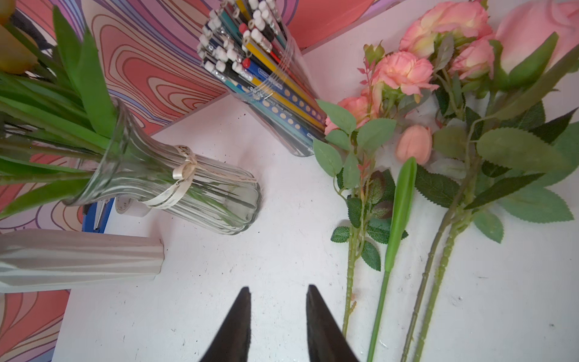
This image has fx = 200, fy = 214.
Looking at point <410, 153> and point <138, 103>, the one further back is point <138, 103>.
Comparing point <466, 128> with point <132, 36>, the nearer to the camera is point <466, 128>.
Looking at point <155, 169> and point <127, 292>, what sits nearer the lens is point <155, 169>.
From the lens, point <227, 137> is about 430 mm away.
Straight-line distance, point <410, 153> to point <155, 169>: 270 mm.
